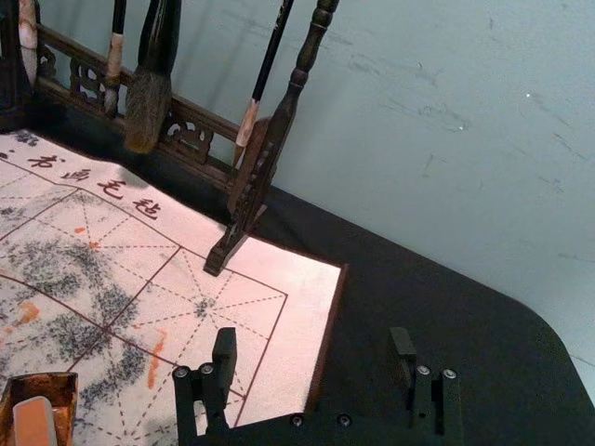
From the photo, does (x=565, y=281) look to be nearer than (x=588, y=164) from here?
No

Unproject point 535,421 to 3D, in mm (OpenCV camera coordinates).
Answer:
(203, 168, 307)

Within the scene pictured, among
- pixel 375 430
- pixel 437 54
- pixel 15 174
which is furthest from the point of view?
pixel 437 54

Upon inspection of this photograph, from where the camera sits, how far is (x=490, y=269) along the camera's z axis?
43.9 centimetres

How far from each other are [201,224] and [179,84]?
180mm

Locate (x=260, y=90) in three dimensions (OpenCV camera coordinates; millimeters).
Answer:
(-24, -94, 258)

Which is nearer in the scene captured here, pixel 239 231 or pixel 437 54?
pixel 239 231

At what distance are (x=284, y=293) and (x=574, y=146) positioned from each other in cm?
31.5

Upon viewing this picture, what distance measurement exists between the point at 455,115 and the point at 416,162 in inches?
2.34

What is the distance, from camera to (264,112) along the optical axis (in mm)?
406

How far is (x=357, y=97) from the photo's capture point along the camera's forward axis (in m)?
0.38

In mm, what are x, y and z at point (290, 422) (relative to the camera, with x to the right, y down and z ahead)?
(-1, 53, 96)

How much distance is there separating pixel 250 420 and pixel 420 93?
1.063 ft

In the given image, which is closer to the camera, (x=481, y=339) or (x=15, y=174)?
(x=15, y=174)

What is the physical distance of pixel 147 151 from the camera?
303 millimetres

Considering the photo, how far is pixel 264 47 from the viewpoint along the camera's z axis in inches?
14.82

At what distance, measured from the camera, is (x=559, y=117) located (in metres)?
0.34

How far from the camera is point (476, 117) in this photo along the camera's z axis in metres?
0.36

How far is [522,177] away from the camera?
37.9 centimetres

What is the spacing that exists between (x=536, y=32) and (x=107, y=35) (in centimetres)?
43.6

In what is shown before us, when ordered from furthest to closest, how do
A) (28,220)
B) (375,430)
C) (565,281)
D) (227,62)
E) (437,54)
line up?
(565,281) > (227,62) > (437,54) > (28,220) > (375,430)

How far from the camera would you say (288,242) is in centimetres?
36.8

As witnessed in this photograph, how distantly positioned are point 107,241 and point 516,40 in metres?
0.39
